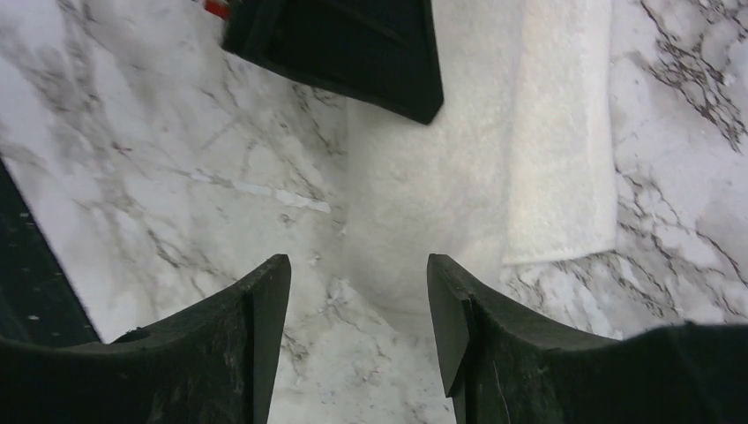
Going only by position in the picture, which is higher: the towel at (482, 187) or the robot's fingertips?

the towel at (482, 187)

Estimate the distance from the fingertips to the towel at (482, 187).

roughly 68mm

